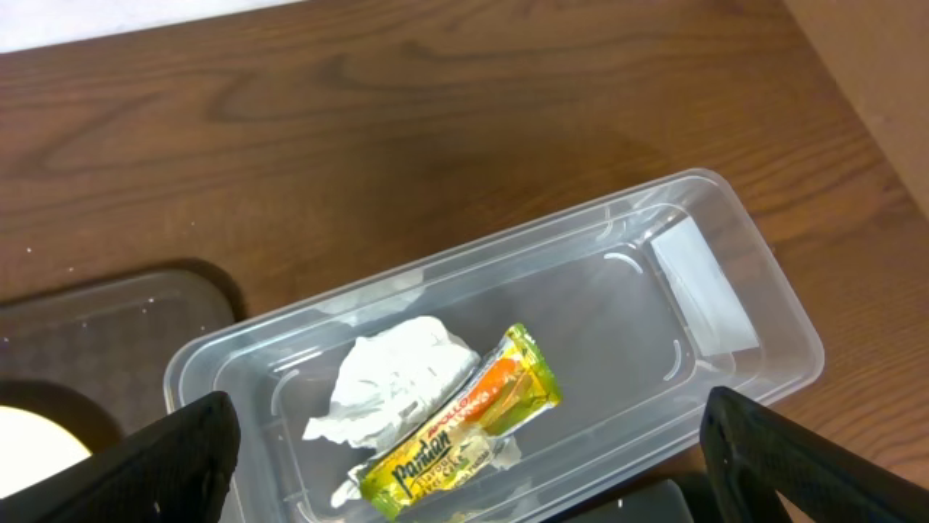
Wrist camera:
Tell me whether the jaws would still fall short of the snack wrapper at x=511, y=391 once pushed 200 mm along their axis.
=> no
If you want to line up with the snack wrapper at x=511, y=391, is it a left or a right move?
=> right
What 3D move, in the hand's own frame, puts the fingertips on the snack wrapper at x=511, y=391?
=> right: 30 mm; down: 117 mm; forward: 152 mm
